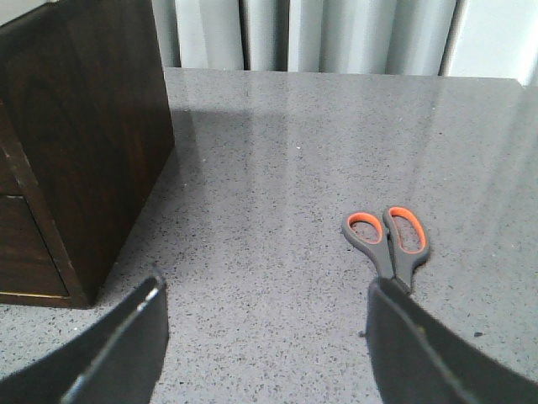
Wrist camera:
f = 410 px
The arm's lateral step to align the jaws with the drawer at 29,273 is 18 centimetres left.
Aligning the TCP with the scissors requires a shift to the right.
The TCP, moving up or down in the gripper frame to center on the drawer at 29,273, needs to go 9 centimetres down.
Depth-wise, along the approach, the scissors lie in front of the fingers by 21 centimetres.
